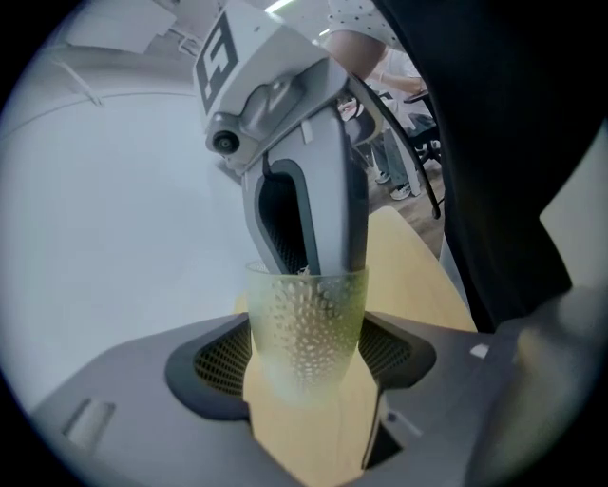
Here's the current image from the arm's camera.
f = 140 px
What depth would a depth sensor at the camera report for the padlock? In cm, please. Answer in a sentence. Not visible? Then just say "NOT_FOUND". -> NOT_FOUND
At which pixel can you see the cup, and how far away, in cm? Not visible? Then just say "NOT_FOUND". -> (307, 323), 5.9cm
Estimate depth: the spot at pixel (233, 279). In cm, please. Answer in a sentence. -> It's about 56.9cm away.
